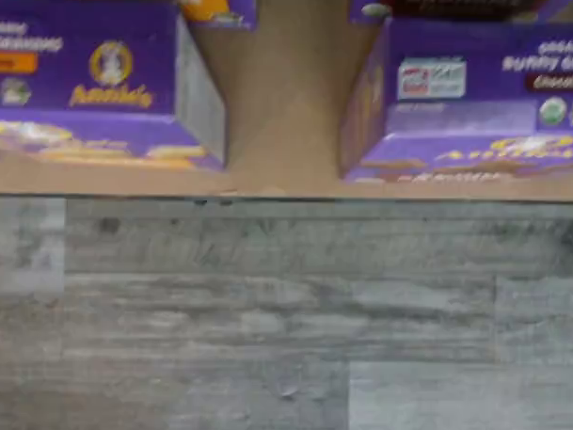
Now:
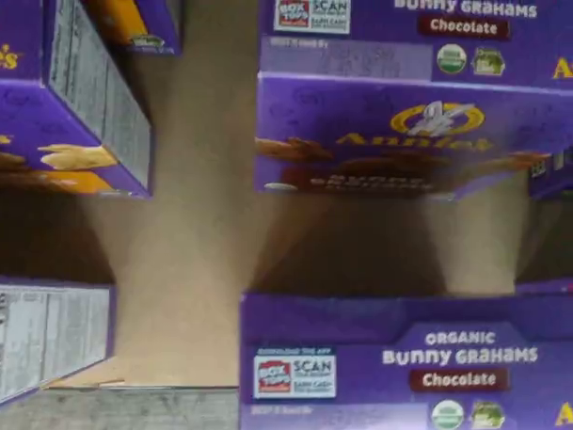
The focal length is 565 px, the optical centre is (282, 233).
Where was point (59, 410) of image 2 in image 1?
[173, 231]
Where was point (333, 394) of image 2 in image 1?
[462, 94]
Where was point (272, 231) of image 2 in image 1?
[364, 61]
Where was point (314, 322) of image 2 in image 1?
[447, 39]
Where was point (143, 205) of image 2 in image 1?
[248, 37]
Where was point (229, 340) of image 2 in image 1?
[325, 158]
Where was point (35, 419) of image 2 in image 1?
[153, 238]
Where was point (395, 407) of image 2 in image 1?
[511, 104]
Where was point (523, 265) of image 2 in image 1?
out of view
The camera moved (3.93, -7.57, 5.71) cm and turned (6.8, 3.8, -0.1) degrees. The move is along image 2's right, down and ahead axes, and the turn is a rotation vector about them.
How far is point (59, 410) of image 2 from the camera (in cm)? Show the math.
Match in image 1: (173, 231)
Lens distortion: small
Corrected for the turn = (173, 231) rotated by (-6.8, -3.8, 0.1) degrees = (133, 299)
Shift in y = 299 − 410 = -111 px
Pixels from centre = 299 − 233 = 66 px
Depth = (focal length × move down − pixels from centre × move ahead) / shift = (565 × (-7.57) − 66 × 5.71) / (-111) = (-4277.05 − 376.86) / (-111) = -4653.91 / (-111) = 41.9 cm
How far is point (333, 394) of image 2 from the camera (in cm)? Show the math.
Match in image 1: (462, 94)
Lens distortion: small
Corrected for the turn = (462, 94) rotated by (-6.8, -3.8, 0.1) degrees = (418, 166)
Shift in y = 166 − 394 = -228 px
Pixels from centre = 166 − 233 = -67 px
Depth = (focal length × move down − pixels from centre × move ahead) / shift = (565 × (-7.57) − (-67) × 5.71) / (-228) = (-4277.05 − (-382.57)) / (-228) = -3894.48 / (-228) = 17.1 cm
